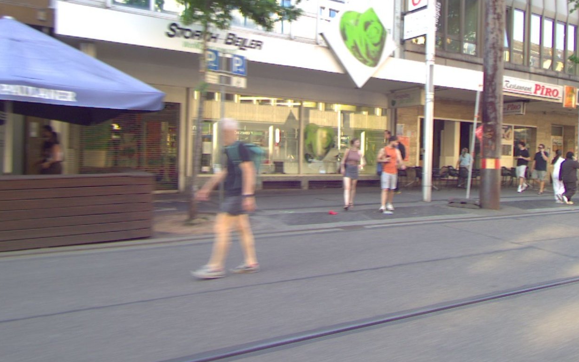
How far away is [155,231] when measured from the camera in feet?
24.7

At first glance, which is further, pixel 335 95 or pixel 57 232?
pixel 335 95

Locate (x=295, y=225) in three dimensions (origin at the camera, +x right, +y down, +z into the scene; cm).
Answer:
(11, 77, 834)

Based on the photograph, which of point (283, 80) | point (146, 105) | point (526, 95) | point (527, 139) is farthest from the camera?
point (527, 139)

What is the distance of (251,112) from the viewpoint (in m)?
14.8

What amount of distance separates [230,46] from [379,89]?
7.45 m

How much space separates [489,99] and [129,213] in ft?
30.3

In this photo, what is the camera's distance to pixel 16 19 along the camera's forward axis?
25.5ft

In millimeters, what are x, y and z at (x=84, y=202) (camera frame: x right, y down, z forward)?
(-2982, 289, 6807)

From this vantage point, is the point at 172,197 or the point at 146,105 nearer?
the point at 146,105

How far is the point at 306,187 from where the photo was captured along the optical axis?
14502 mm

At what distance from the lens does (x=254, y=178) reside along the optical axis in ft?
17.7

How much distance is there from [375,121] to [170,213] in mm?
9834

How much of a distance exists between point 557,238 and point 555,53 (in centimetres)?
1666

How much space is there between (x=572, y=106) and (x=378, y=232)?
17349mm

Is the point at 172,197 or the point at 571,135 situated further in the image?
the point at 571,135

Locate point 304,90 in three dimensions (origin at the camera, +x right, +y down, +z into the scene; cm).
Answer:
(47, -280, 1470)

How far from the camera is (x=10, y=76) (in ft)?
20.7

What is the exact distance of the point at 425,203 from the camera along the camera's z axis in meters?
11.9

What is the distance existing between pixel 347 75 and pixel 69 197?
302 inches

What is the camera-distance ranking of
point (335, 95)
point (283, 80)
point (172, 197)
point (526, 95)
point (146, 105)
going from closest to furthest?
point (146, 105) < point (172, 197) < point (283, 80) < point (335, 95) < point (526, 95)

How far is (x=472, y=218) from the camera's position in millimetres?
9765

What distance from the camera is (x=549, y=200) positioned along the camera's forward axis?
43.9ft
